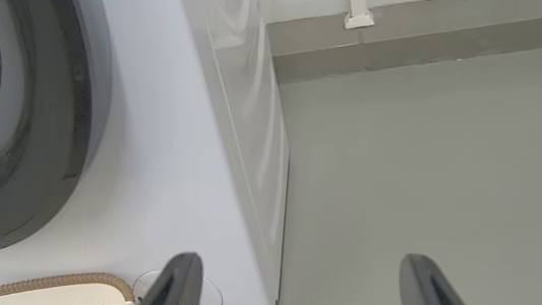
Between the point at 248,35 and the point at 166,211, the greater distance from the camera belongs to the point at 248,35.
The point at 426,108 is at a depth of 1077 mm.
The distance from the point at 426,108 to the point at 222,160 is 704 mm.
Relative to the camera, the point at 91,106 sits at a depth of 440 mm.
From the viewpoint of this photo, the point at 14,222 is 500 mm away.
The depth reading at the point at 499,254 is 676 mm.
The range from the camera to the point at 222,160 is 494 mm.
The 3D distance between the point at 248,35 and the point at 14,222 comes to 370 mm.
